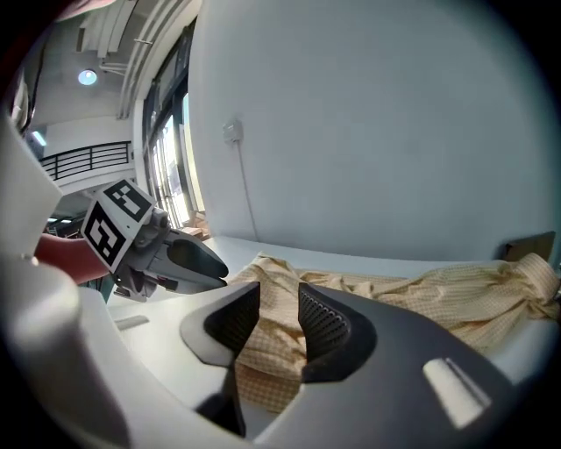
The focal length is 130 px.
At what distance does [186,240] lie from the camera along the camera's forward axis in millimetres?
176

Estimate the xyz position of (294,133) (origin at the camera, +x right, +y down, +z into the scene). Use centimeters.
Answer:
(4.4, -29.1, 39.6)

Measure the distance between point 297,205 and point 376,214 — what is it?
0.260m

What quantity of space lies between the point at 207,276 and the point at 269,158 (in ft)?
1.464

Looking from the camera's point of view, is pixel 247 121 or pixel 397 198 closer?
pixel 397 198

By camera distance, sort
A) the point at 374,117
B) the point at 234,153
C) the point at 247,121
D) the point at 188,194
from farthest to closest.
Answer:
the point at 188,194, the point at 234,153, the point at 247,121, the point at 374,117

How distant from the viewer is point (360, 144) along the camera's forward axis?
31.4 centimetres

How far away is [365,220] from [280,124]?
428 mm

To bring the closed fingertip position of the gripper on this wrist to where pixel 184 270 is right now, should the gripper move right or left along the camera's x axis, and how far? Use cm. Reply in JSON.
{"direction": "left", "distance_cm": 11.0}

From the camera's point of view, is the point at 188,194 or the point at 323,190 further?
the point at 188,194

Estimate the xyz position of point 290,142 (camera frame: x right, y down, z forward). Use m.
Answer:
(0.030, -0.266, 0.413)

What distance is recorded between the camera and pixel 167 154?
1.484 m

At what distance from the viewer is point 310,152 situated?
1.286 ft

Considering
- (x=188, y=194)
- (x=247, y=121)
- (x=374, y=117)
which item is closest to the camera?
(x=374, y=117)

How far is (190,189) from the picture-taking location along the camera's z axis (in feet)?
4.581

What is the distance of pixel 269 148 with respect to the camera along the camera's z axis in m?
0.458

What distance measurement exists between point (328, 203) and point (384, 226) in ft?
0.623

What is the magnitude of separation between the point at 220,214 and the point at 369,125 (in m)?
0.768

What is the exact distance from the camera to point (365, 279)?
0.231 meters

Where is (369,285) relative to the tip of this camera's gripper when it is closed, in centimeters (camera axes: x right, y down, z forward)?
(16.8, 6.6, 9.6)

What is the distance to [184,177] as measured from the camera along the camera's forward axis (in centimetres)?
135.8

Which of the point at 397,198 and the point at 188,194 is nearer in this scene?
the point at 397,198

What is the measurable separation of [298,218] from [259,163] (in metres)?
0.269

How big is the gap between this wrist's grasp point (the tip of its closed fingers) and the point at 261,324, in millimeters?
122

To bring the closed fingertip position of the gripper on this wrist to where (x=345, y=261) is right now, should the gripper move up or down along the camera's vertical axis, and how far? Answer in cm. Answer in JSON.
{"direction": "down", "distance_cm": 5.5}

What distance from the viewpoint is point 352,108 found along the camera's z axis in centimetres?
28.8

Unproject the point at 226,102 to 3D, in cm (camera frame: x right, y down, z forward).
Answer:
(-26.4, -56.7, 47.9)
